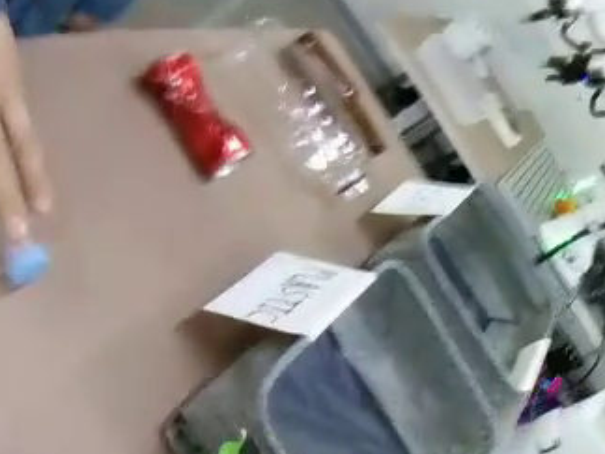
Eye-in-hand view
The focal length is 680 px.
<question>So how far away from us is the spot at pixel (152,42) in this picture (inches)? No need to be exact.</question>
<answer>About 27 inches</answer>
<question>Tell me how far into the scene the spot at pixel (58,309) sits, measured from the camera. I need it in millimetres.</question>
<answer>About 472 millimetres</answer>
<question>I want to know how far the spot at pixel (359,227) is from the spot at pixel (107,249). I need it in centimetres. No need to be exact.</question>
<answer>About 34 centimetres</answer>
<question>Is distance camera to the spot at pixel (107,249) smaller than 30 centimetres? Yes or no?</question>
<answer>No</answer>
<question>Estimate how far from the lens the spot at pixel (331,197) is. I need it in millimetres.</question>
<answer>About 784 millimetres</answer>
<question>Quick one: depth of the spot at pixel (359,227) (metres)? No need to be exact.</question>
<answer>About 0.79 metres</answer>
